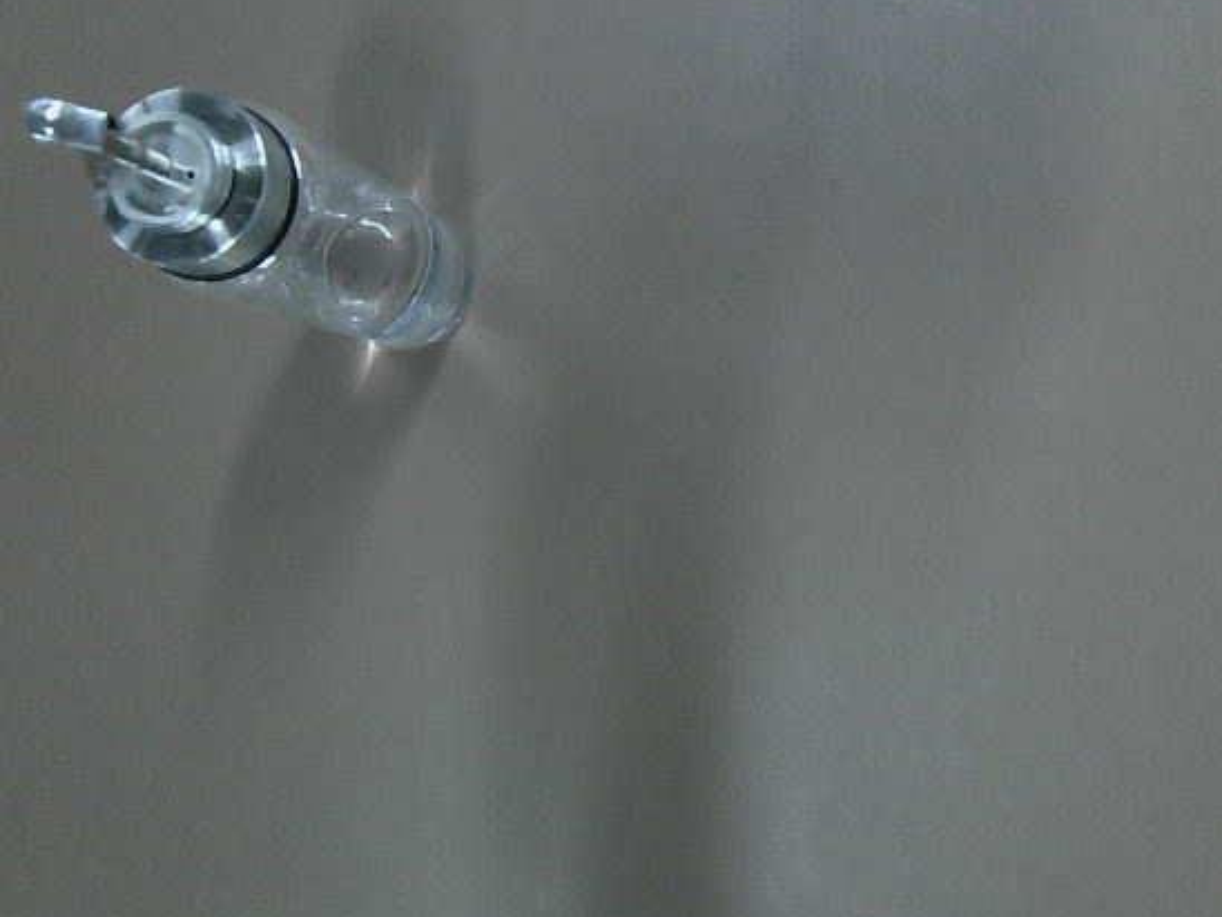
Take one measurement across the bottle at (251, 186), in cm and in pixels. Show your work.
True span ~ 5.6 cm
Edge pixels: (214, 295), (276, 116)
Apparent span = sqrt((276 - 214)**2 + (295 - 116)**2) = 189 px
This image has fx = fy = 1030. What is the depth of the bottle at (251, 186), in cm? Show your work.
Distance from the camera = focal length * true span / apparent span = 1030 * 5.6 / 189 = 30.5 cm
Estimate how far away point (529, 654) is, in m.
0.435
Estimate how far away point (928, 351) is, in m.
0.429
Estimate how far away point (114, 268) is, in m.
0.457
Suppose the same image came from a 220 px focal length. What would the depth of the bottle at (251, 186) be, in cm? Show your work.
Distance from the camera = focal length * true span / apparent span = 220 * 5.6 / 189 = 6.5 cm
